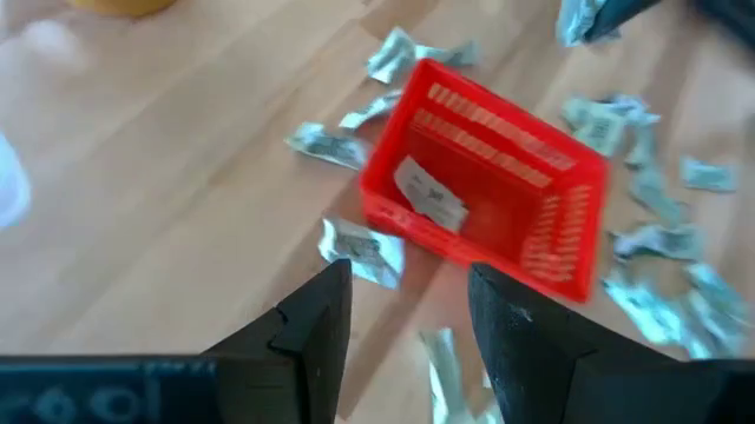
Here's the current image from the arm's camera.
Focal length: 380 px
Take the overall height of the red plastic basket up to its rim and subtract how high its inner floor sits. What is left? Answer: 57 millimeters
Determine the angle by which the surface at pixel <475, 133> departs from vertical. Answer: 5 degrees
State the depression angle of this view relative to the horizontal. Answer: 64 degrees
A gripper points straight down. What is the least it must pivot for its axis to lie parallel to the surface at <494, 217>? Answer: 88 degrees
